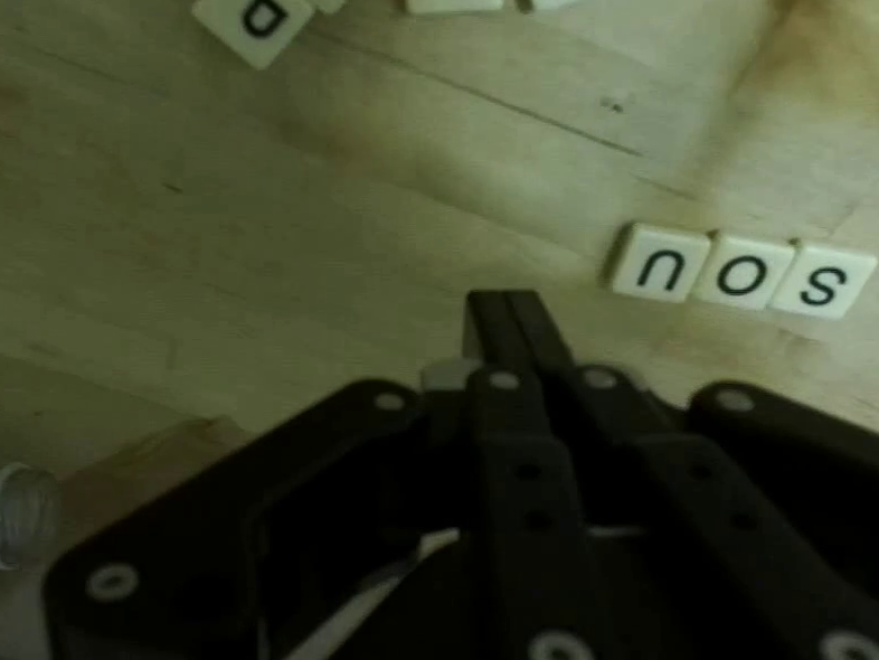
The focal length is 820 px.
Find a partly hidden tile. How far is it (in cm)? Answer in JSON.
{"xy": [664, 251], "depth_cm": 19.3}
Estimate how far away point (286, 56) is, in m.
0.173
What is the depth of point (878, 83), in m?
0.169
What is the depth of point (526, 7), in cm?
16.4
